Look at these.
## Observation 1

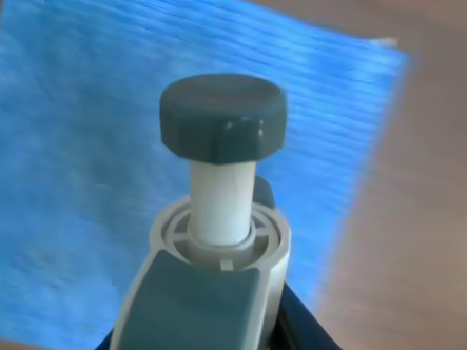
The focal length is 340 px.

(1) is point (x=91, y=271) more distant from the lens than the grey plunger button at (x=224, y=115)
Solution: Yes
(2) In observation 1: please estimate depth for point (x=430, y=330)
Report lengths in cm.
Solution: 33.9 cm
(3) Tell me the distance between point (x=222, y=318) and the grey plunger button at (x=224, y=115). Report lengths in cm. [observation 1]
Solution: 3.9 cm
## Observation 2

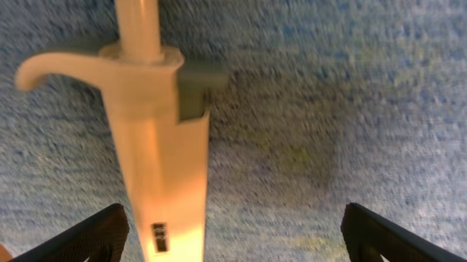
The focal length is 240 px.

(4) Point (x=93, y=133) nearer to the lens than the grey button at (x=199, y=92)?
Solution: No
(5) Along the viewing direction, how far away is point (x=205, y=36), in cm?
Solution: 7.7 cm
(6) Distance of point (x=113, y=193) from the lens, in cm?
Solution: 12.1 cm
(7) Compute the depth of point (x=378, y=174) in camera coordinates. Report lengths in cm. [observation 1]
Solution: 30.7 cm
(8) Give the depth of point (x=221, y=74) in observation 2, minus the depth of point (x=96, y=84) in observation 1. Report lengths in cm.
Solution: -16.9 cm
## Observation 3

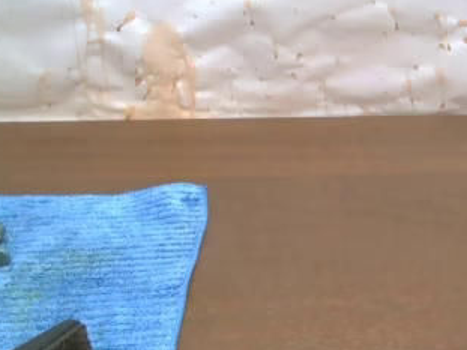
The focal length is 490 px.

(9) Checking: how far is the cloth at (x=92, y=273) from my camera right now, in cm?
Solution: 37.9 cm
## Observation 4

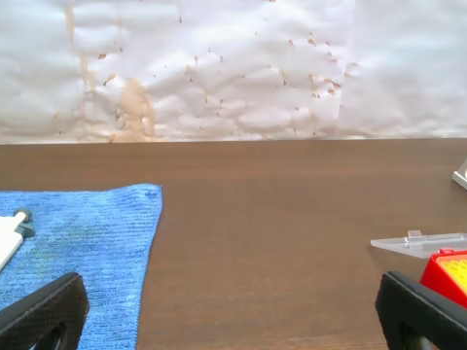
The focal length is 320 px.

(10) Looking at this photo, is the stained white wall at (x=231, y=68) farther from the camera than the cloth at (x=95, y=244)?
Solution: Yes
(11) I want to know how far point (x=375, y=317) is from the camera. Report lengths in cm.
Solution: 28.7 cm
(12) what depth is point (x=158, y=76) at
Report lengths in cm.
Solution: 56.5 cm
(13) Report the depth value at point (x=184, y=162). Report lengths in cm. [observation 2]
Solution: 8.5 cm
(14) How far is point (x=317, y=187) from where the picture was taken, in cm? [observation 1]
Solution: 29.3 cm
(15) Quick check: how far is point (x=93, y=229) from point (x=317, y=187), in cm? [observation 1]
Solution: 18.7 cm
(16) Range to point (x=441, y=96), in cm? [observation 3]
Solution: 59.4 cm
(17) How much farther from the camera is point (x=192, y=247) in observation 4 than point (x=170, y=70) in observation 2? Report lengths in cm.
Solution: 29.0 cm
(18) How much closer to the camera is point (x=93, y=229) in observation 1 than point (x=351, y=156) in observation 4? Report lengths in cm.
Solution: 31.6 cm
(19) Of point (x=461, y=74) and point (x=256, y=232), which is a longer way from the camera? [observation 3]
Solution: Point (x=461, y=74)
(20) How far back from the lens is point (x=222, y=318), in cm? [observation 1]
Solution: 6.6 cm
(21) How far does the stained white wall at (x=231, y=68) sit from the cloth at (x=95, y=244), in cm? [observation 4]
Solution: 37.9 cm
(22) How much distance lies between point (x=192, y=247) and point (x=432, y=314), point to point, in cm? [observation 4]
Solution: 30.7 cm
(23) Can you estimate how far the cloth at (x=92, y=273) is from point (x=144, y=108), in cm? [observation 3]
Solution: 30.0 cm
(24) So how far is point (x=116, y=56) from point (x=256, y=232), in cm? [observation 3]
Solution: 31.4 cm
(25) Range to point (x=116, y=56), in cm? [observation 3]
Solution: 60.7 cm
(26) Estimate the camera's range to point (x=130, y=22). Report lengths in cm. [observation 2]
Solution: 6.4 cm
